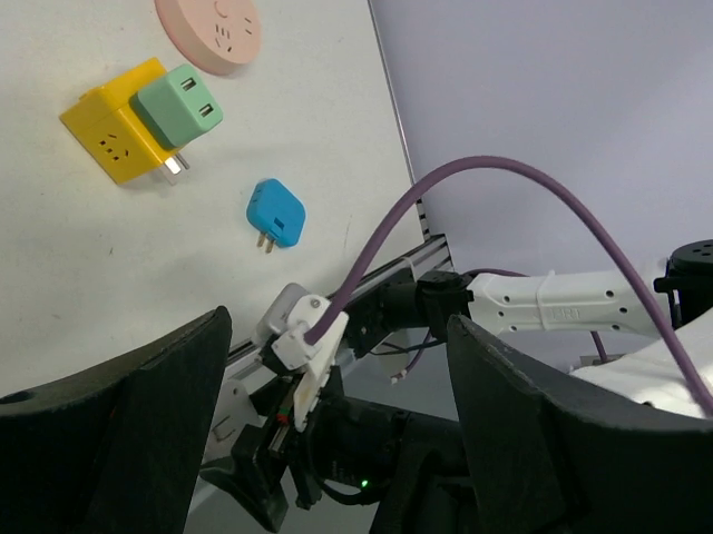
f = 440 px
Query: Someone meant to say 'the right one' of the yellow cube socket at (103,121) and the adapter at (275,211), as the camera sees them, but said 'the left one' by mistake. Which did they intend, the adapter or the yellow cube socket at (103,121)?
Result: the adapter
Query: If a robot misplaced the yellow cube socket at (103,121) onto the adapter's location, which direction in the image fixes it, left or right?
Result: left
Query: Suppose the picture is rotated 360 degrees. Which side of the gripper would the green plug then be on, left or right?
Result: left
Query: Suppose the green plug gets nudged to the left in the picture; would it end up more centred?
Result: no
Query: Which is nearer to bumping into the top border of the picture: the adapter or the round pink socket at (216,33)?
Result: the round pink socket
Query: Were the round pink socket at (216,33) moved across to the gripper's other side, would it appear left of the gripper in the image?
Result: no
